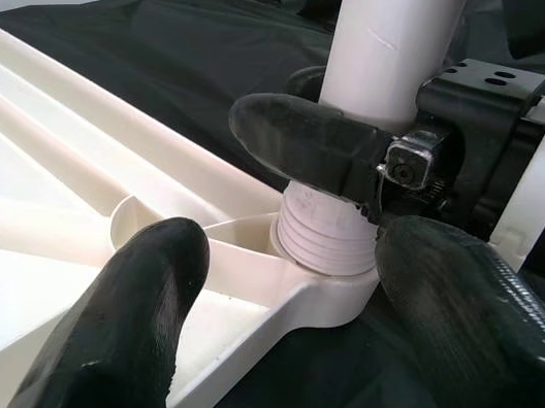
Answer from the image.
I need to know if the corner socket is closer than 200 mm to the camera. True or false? true
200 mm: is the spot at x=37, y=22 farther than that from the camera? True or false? true
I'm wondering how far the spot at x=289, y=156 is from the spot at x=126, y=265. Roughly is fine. 74 mm
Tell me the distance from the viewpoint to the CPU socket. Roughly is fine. no CPU socket visible
